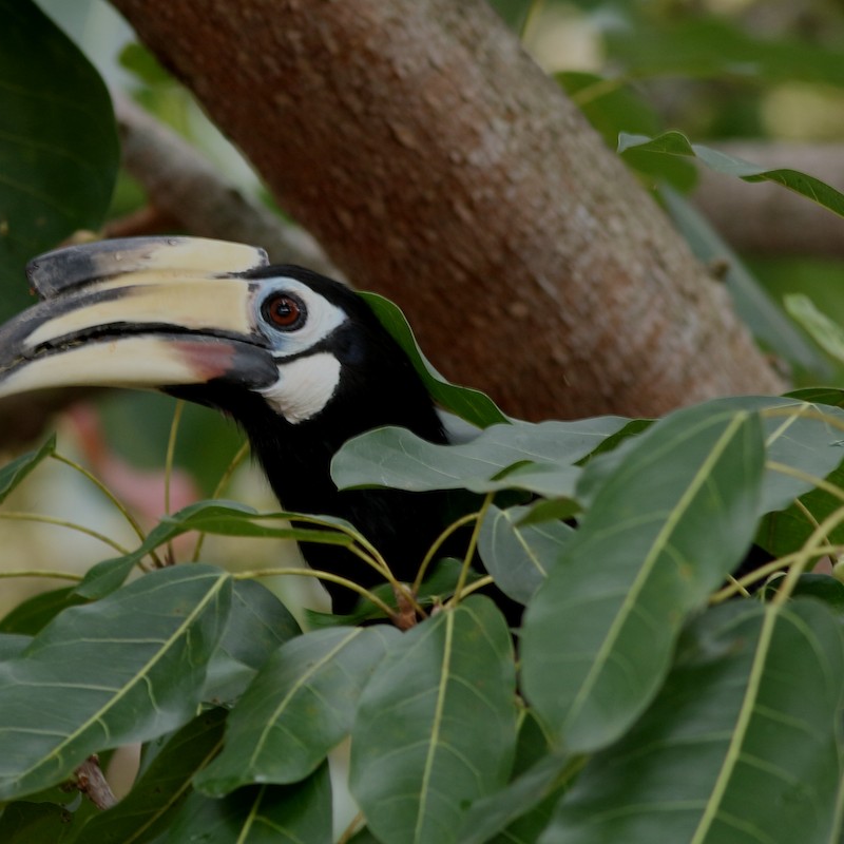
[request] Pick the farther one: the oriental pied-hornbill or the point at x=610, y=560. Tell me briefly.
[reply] Farther: the oriental pied-hornbill
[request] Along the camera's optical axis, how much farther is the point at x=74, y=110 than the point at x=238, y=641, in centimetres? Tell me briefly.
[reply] Roughly 28.3 centimetres farther from the camera.
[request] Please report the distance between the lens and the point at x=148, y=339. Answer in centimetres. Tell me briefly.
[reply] 92.7 centimetres or so.
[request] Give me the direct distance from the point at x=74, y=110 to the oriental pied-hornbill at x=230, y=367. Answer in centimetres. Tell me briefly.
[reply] That's roughly 16.3 centimetres.
